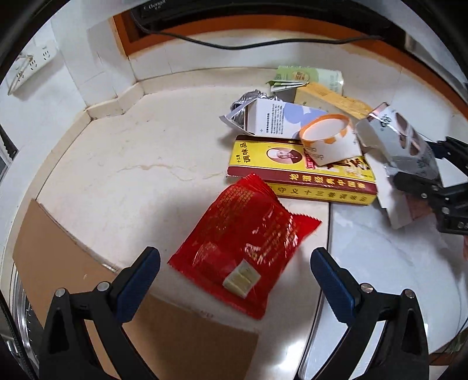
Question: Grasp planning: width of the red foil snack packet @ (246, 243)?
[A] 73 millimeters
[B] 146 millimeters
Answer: A

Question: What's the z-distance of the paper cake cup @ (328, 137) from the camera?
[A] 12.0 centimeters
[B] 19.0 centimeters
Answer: A

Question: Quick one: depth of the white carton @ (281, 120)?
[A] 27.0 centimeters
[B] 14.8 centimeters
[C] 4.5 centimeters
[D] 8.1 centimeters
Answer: B

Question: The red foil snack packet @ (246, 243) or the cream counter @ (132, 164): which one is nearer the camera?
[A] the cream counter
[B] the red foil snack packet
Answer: B

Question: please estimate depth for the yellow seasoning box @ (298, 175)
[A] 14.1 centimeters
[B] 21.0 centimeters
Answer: A

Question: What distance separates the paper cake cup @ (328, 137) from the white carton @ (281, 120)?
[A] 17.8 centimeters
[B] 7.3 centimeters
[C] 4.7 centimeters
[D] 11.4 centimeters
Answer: C

